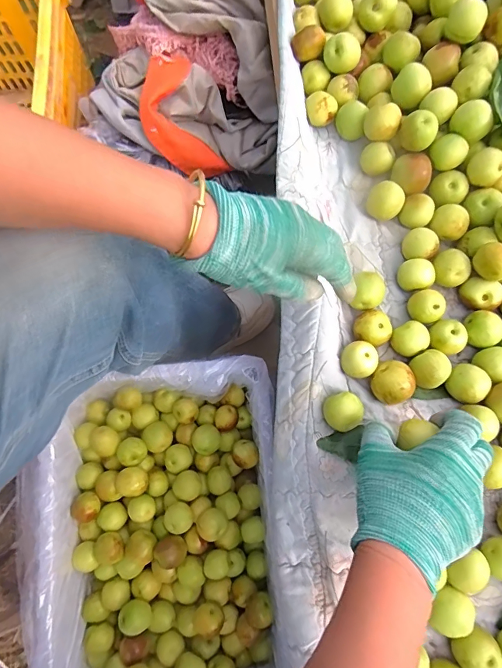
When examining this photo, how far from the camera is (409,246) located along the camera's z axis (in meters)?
0.408

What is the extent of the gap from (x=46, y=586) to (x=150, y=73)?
25.02 inches

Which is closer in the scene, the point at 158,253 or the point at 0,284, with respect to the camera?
the point at 0,284

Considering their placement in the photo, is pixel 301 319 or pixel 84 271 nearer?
pixel 84 271

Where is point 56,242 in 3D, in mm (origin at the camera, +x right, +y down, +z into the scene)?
(-132, -62, 275)

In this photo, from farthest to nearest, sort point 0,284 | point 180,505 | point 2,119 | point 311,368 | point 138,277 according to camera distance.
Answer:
1. point 180,505
2. point 311,368
3. point 138,277
4. point 0,284
5. point 2,119

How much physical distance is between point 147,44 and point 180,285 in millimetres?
342

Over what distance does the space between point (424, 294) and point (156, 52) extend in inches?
18.20

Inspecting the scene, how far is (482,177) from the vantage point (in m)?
0.406

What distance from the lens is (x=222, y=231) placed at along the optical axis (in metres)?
0.246

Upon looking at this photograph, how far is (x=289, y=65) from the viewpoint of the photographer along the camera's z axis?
0.420 m

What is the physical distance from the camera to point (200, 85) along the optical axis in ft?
1.715

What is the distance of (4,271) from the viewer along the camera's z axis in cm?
26.8

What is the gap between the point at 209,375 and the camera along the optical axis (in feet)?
1.687

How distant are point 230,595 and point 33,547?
9.98 inches

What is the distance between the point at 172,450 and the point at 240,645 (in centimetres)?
26.0

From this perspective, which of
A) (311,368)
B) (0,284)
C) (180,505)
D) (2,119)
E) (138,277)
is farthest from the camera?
(180,505)

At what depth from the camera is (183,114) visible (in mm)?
538

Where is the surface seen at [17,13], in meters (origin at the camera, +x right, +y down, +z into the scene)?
(-0.375, -0.517, 0.653)

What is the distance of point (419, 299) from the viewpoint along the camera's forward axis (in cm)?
39.7

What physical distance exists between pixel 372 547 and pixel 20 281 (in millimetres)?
291

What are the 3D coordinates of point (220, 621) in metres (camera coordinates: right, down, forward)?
(-0.037, 0.355, 0.501)

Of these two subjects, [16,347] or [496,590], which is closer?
[16,347]
